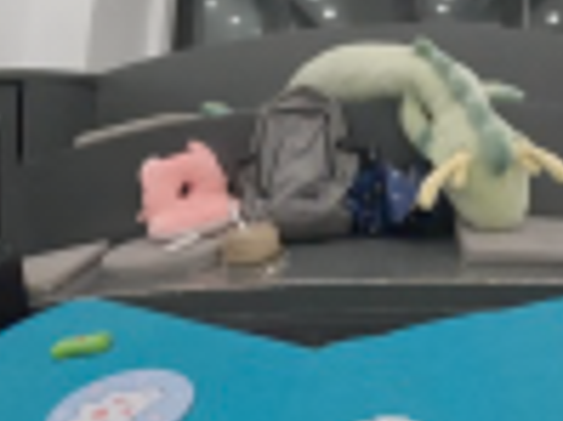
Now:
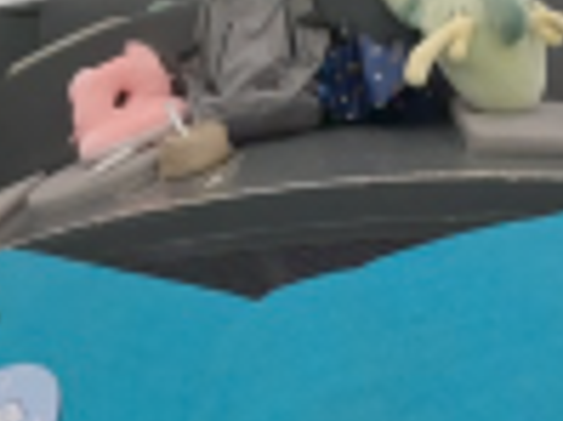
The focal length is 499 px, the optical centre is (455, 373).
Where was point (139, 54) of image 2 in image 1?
[201, 153]
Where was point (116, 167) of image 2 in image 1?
[185, 249]
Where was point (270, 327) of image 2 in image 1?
[329, 361]
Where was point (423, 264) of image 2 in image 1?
[422, 334]
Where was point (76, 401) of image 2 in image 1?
[204, 390]
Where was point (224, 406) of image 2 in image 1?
[306, 394]
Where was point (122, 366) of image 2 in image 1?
[234, 375]
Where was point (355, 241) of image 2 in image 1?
[377, 325]
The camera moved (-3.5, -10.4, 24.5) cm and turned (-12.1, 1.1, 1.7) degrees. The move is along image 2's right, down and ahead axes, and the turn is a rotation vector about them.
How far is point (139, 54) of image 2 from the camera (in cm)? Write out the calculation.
In image 1: (201, 153)
Lens distortion: too large to triangulate
Depth ≈ 84.5 cm
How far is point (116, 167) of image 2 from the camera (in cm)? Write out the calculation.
In image 1: (185, 249)
Lens distortion: too large to triangulate
Depth ≈ 75.3 cm
